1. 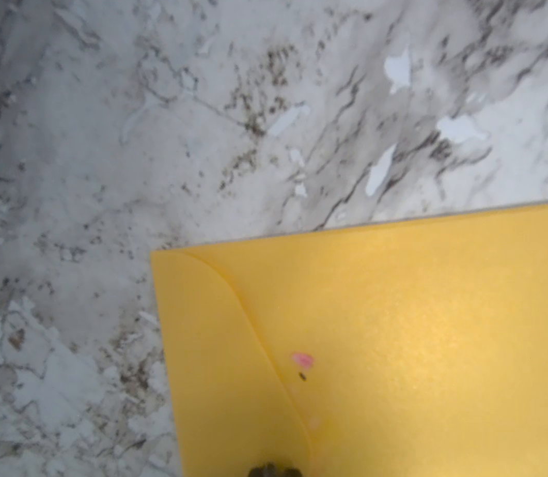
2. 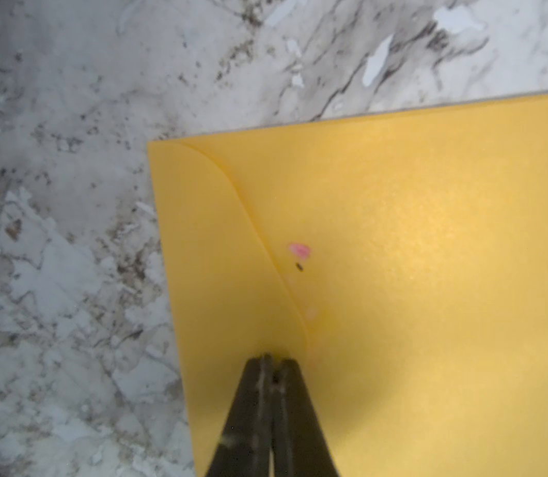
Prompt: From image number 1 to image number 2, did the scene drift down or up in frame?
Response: up

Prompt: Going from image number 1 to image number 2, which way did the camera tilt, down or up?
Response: down

